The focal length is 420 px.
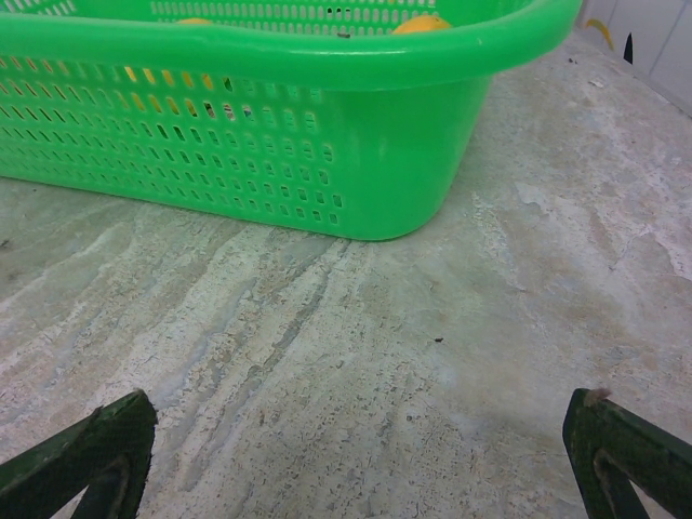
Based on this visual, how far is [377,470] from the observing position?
0.124m

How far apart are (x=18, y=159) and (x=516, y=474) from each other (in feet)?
0.842

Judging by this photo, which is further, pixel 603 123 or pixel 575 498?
pixel 603 123

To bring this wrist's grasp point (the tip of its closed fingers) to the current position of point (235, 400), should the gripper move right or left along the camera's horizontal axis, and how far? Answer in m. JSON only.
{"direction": "left", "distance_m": 0.041}

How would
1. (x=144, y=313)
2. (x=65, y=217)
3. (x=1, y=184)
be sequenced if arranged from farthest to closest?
1. (x=1, y=184)
2. (x=65, y=217)
3. (x=144, y=313)

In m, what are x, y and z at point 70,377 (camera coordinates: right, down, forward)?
(-0.101, 0.043, 0.151)

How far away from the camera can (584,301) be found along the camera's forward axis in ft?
0.534

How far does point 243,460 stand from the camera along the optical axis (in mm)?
129

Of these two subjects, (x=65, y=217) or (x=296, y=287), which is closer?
(x=296, y=287)

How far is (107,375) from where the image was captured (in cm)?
15.1

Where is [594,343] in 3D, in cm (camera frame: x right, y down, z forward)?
(8.7, 3.0, 15.0)

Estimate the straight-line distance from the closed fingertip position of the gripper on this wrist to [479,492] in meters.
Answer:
0.052

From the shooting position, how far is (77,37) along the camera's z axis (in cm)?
11.6

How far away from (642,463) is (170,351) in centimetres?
14.5

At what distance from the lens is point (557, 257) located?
0.587ft

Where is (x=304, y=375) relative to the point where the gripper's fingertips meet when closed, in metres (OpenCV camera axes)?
(-0.018, 0.006, 0.052)

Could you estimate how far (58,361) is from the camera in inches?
6.16

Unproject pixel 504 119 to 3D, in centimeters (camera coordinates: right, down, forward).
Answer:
(9.5, -8.7, 26.0)

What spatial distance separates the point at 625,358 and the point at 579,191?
3.74 inches

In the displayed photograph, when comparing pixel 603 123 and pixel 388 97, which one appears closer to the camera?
pixel 388 97

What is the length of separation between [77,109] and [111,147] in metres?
0.020

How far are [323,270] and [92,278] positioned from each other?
10.3 cm

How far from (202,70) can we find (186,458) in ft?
0.373

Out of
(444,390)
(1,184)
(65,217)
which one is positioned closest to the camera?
(444,390)

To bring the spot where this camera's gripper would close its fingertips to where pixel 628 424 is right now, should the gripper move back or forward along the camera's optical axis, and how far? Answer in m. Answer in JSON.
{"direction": "back", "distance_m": 0.021}

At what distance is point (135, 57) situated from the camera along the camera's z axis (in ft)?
0.376

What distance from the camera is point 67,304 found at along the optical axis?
0.176 metres
